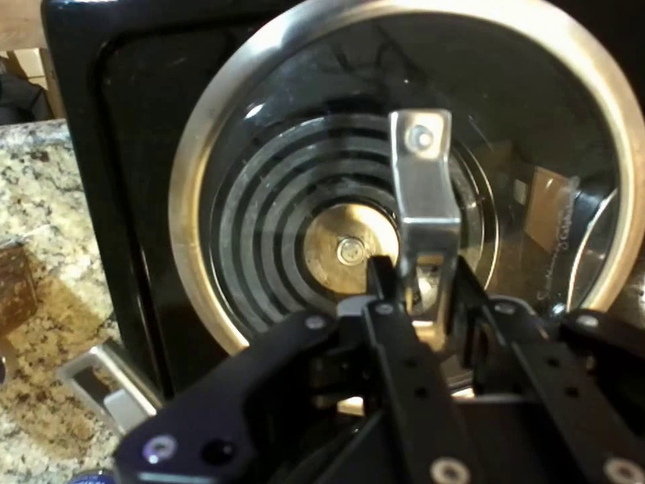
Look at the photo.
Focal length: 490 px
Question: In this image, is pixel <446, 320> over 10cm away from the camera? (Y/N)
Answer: Y

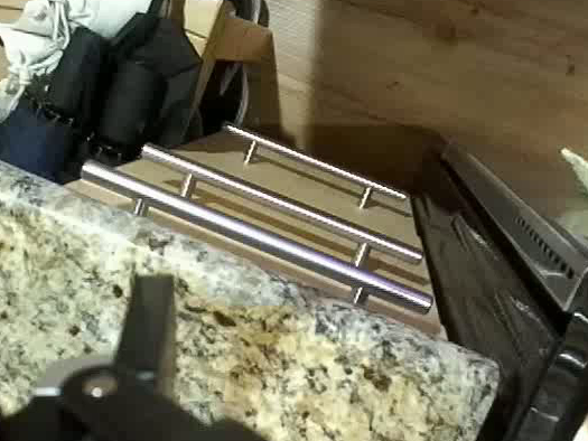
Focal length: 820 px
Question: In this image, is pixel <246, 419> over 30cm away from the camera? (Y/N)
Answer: Y

